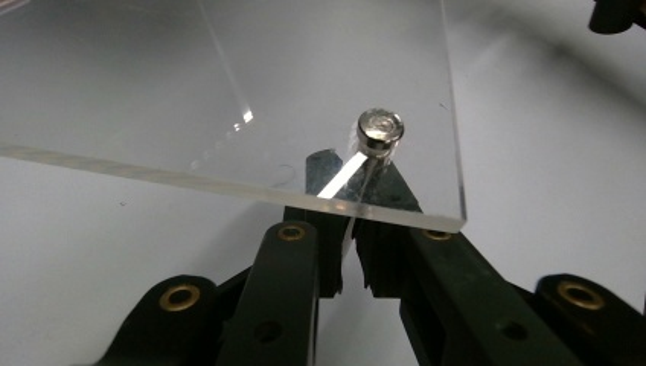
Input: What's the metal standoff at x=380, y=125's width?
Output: 1.2 centimetres
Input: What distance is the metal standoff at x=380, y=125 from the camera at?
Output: 8.7 centimetres
